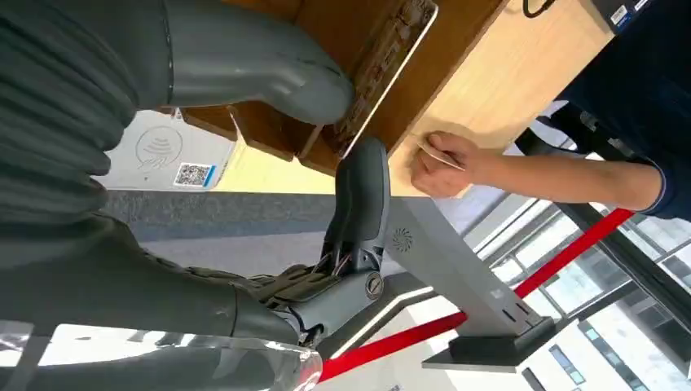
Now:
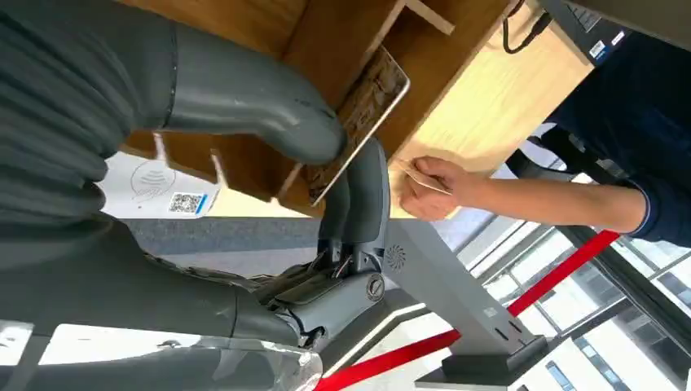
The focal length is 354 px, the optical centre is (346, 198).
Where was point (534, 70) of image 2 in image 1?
[552, 38]
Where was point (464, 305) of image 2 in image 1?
[470, 287]
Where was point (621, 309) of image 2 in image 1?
[626, 292]
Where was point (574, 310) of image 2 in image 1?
[578, 294]
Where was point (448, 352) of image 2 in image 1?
[455, 333]
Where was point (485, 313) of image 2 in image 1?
[492, 294]
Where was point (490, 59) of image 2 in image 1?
[509, 25]
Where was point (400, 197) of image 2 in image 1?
[411, 174]
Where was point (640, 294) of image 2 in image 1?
[646, 277]
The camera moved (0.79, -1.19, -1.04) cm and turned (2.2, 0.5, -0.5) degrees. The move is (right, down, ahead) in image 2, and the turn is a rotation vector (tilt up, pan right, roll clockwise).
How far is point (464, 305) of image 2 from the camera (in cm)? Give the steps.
Match in image 1: (470, 287)
Lens distortion: small
Corrected for the turn = (470, 287) rotated by (-2.2, -0.5, 0.5) degrees = (467, 302)
Parallax in x = 467 − 464 = 3 px, too small to triangulate
Estimated depth ≈ 109.2 cm
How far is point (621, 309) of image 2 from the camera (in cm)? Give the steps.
Match in image 1: (626, 292)
Lens distortion: small
Corrected for the turn = (626, 292) rotated by (-2.2, -0.5, 0.5) degrees = (623, 308)
Parallax in x = 623 − 621 = 2 px, too small to triangulate
Estimated depth ≈ 263.3 cm
